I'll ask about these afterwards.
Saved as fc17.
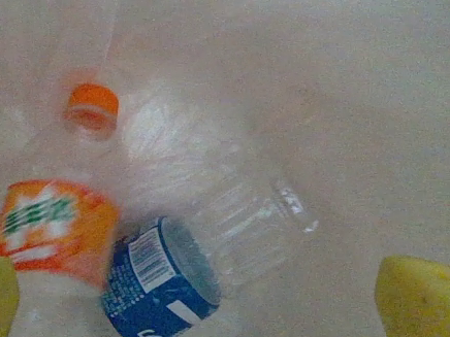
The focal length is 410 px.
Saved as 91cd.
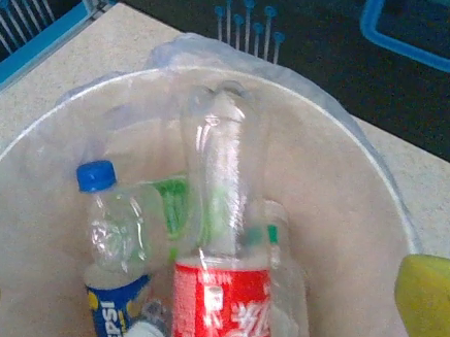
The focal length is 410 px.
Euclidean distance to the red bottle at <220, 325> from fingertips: 161 mm
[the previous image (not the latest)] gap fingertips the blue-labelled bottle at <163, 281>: 121 mm
